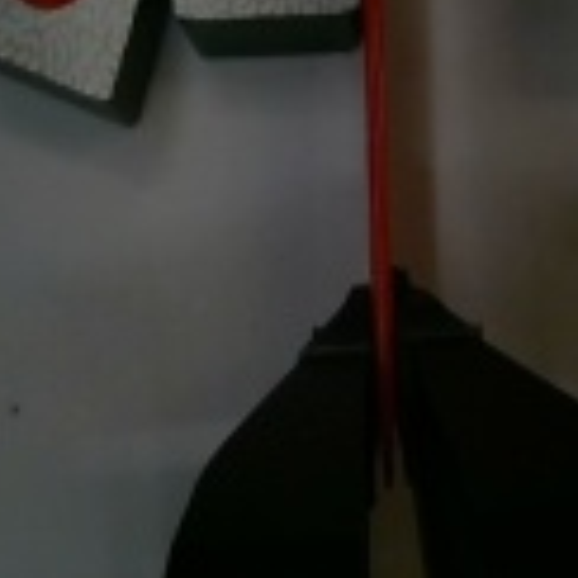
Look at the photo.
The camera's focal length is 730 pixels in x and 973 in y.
How do the spot at (215, 206) and the spot at (277, 504) compare, which is closer to the camera?
a. the spot at (277, 504)
b. the spot at (215, 206)

a

Calculate the distance from the spot at (215, 206) to the white cutting board at (35, 376).
a. 5 centimetres
b. 2 centimetres

a

Would you say the spot at (149, 172) sits under 6.6 centimetres away from the camera?
a. Yes
b. No

b

How far are the spot at (243, 390) and the spot at (277, 504) from each other?
a. 12 centimetres
b. 7 centimetres

b

